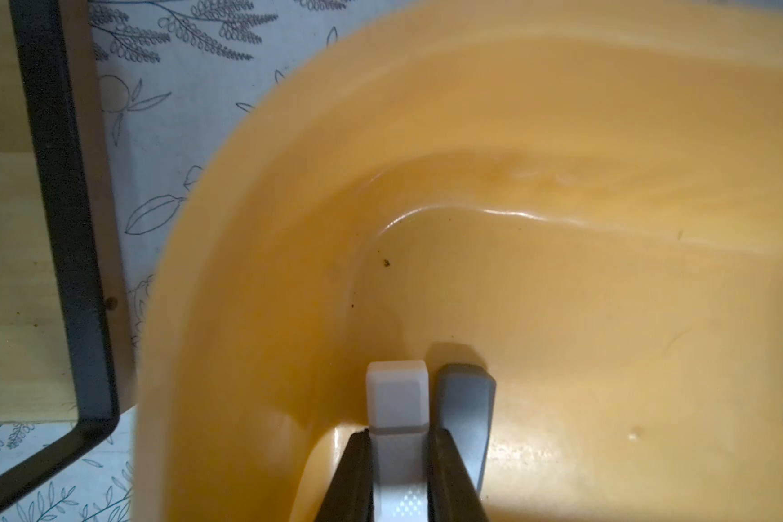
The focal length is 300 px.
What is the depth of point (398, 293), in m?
0.09
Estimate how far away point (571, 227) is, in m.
0.09
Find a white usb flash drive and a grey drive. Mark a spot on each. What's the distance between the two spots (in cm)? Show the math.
White usb flash drive: at (397, 402), depth ≈ 8.0 cm
Grey drive: at (466, 406), depth ≈ 9.5 cm
Offset in the image plane ≈ 2.3 cm
Depth offset = 9.5 - 8.0 = 1.5 cm
Straight-line distance = sqrt(offset in the image plane^2 + depth offset^2) = sqrt(2.3^2 + 1.5^2) = 2.7 cm
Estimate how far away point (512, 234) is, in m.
0.09
